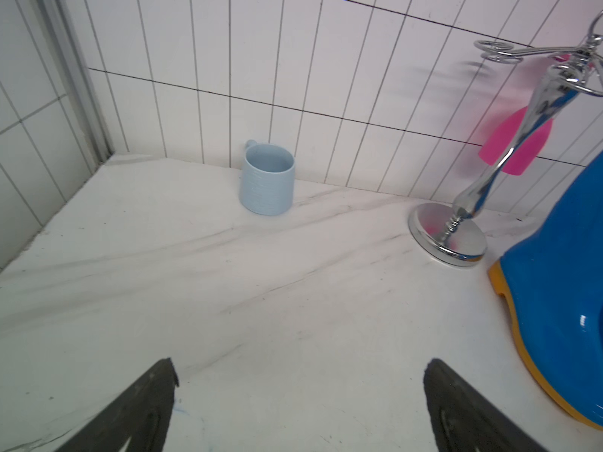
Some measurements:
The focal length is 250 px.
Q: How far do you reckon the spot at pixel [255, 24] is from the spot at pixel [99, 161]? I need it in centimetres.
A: 39.9
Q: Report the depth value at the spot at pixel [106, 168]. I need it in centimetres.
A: 43.9
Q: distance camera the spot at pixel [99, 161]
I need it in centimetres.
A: 50.1
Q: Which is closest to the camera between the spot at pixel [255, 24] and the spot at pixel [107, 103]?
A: spot at pixel [255, 24]
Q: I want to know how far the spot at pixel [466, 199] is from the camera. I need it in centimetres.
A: 46.4
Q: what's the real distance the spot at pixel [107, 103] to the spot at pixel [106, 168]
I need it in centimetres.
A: 12.8
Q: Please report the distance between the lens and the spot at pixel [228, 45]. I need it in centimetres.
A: 41.8
